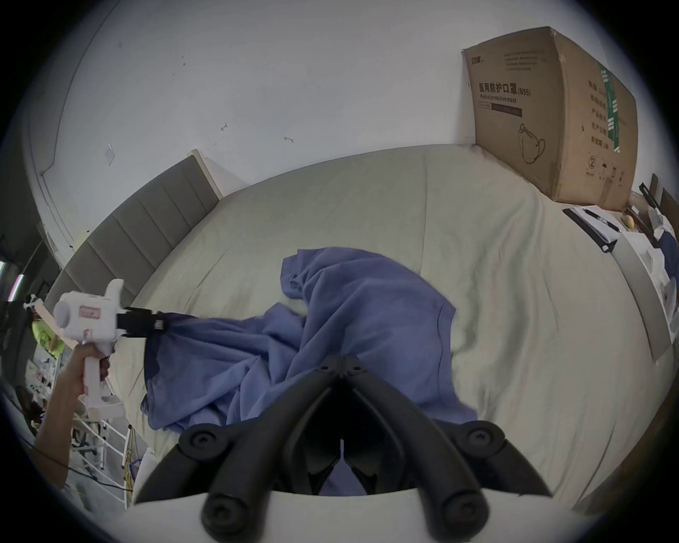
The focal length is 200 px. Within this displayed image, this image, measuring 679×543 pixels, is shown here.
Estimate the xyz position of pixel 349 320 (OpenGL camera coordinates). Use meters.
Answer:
(0.011, -0.055, -0.225)

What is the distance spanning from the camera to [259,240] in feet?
1.601

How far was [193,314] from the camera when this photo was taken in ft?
1.183

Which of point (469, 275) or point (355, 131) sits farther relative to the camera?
point (355, 131)

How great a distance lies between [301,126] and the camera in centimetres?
80.7

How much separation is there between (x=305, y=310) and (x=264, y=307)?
0.259ft

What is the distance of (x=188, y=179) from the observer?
85.3cm

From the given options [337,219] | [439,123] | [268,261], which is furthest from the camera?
[439,123]

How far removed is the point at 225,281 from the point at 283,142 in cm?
83.5

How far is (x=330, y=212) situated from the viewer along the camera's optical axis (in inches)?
19.02

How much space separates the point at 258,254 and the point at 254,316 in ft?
0.625

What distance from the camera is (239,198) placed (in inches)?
35.65

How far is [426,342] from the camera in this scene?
0.193 meters

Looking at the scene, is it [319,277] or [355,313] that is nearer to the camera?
[355,313]

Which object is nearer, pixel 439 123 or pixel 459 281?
pixel 459 281

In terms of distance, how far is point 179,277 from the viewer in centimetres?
51.2

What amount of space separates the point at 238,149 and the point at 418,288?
118.4cm

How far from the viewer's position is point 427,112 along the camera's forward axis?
67.4 cm

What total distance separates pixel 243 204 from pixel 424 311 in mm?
840

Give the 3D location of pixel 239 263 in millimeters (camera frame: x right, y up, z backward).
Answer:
(-236, 20, -440)

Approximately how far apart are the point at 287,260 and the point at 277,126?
856 millimetres

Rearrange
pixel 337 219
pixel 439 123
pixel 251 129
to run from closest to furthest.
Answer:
pixel 337 219
pixel 439 123
pixel 251 129

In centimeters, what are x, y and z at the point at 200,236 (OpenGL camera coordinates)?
(-57.3, 14.6, -70.0)
